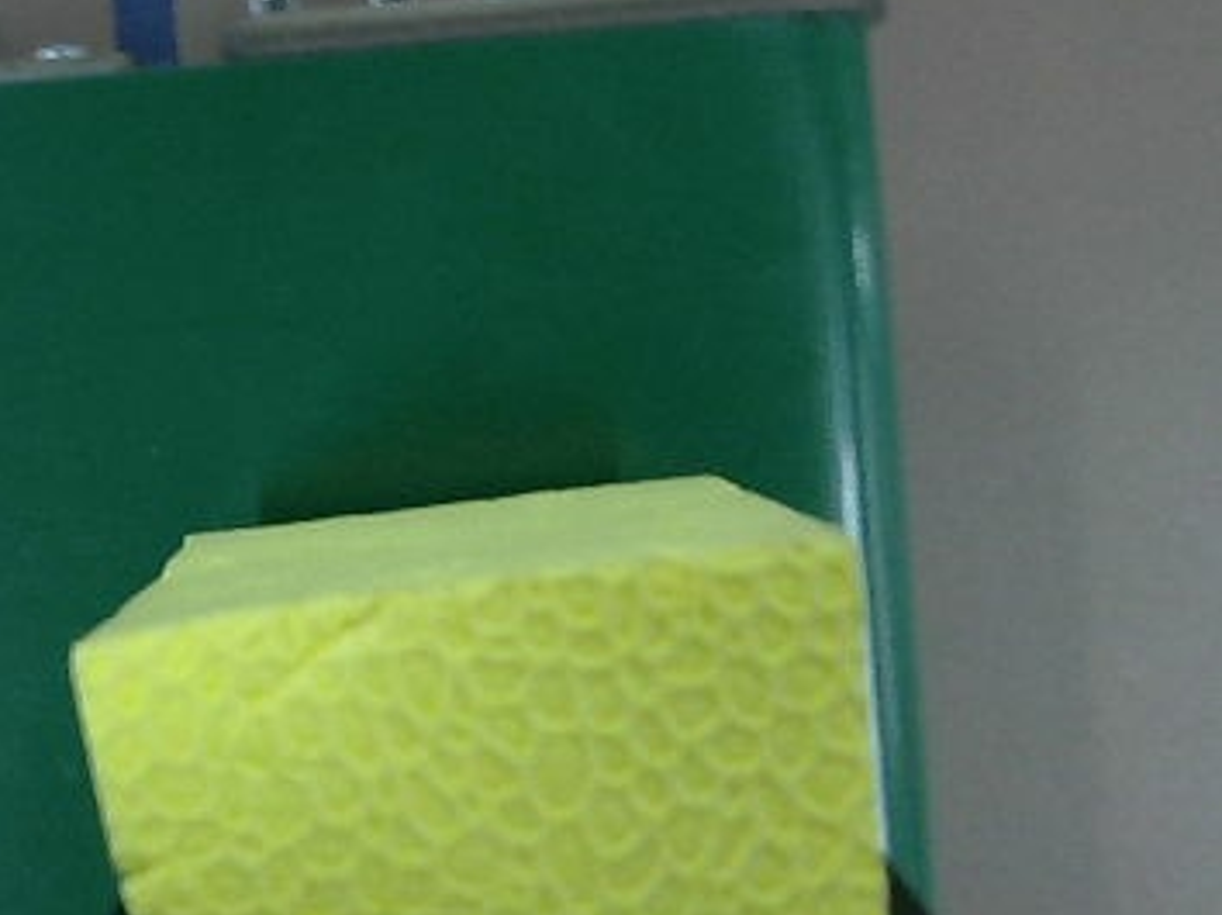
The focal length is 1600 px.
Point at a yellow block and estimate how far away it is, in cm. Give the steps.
Position in the image: (491, 795)
Opposite edges: (114, 856), (875, 804)
Span in pixels = sqrt((875 - 114)^2 + (856 - 804)^2) = 763 px
Real span ≈ 6.1 cm
Distance = focal length * real span / span in pixels = 1600 * 6.1 / 763 = 12.8 cm
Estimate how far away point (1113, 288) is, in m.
0.260
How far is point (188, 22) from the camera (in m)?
0.261
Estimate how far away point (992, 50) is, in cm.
26.0
